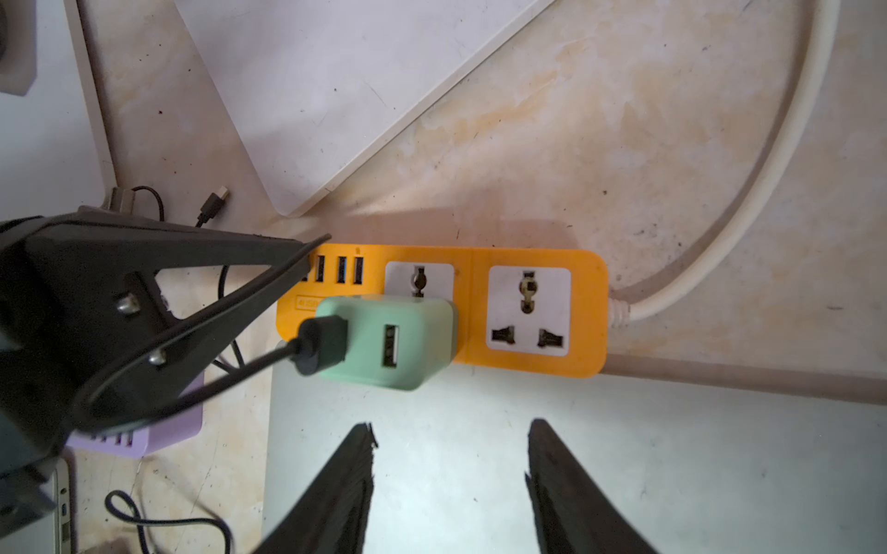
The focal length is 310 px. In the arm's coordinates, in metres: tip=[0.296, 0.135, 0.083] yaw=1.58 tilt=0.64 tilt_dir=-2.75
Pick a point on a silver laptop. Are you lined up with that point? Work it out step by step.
Silver laptop: pixel (624, 455)
Going straight down, the gripper lands at: (479, 400)
Error right in the image: about 0.062 m
Error up in the image: about -0.018 m
Image right, in the arm's axes = (cos(yaw), sin(yaw)) = (cos(1.58), sin(1.58)) = (-0.009, 1.000)
Image up, in the arm's axes = (-sin(yaw), cos(yaw)) = (-1.000, -0.009)
Move = error right * image right + error up * image up = 0.062 * (-0.009, 1.000) + (-0.018) * (-1.000, -0.009) = (0.017, 0.062) m
Goal = tip + move = (0.296, 0.135) + (0.017, 0.062) = (0.313, 0.197) m
Length of the move = sqrt(0.017^2 + 0.062^2) = 0.064 m
Lined up (within 0.02 m)? 0.064 >= 0.02, so no
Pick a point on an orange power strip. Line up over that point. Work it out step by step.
Orange power strip: pixel (472, 306)
Going straight down, the gripper lands at: (479, 400)
Error right in the image: about 0.000 m
Error up in the image: about 0.042 m
Image right, in the arm's axes = (cos(yaw), sin(yaw)) = (cos(1.58), sin(1.58)) = (-0.009, 1.000)
Image up, in the arm's axes = (-sin(yaw), cos(yaw)) = (-1.000, -0.009)
Move = error right * image right + error up * image up = 0.000 * (-0.009, 1.000) + 0.042 * (-1.000, -0.009) = (-0.042, 0.000) m
Goal = tip + move = (0.296, 0.135) + (-0.042, 0.000) = (0.254, 0.135) m
Length of the move = sqrt((-0.042)^2 + 0.000^2) = 0.042 m
Lined up before moving (within 0.02 m)? 0.042 >= 0.02, so no
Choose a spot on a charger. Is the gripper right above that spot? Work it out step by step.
Charger: pixel (398, 340)
Going straight down, the gripper lands at: (479, 400)
Error right in the image: about -0.015 m
Error up in the image: about 0.031 m
Image right, in the arm's axes = (cos(yaw), sin(yaw)) = (cos(1.58), sin(1.58)) = (-0.009, 1.000)
Image up, in the arm's axes = (-sin(yaw), cos(yaw)) = (-1.000, -0.009)
Move = error right * image right + error up * image up = -0.015 * (-0.009, 1.000) + 0.031 * (-1.000, -0.009) = (-0.031, -0.015) m
Goal = tip + move = (0.296, 0.135) + (-0.031, -0.015) = (0.265, 0.120) m
Length of the move = sqrt((-0.031)^2 + (-0.015)^2) = 0.034 m
Lined up (within 0.02 m)? 0.034 >= 0.02, so no
